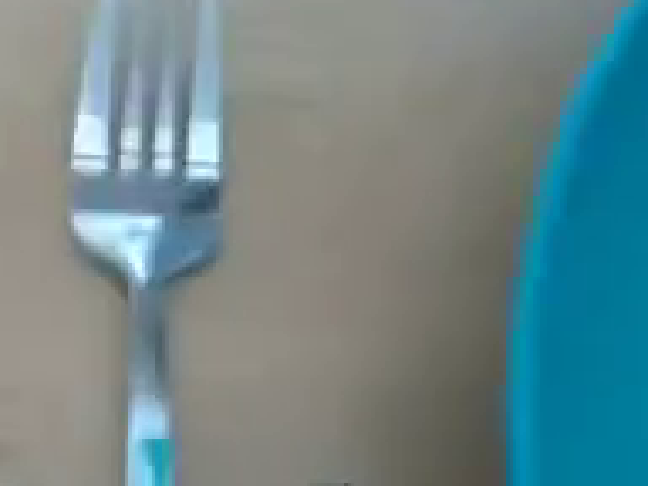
what is distance of the fork at (146, 244) to the camera
Answer:
16.8cm
What's the range from the camera to the spot at (59, 45)?
Answer:
18.3cm
The spot at (285, 197) is how far from the camera?
Answer:
18.0cm
distance camera the spot at (254, 82)
Answer:
18.9cm
What's the camera's distance to the spot at (150, 200)?
Answer:
17.1cm
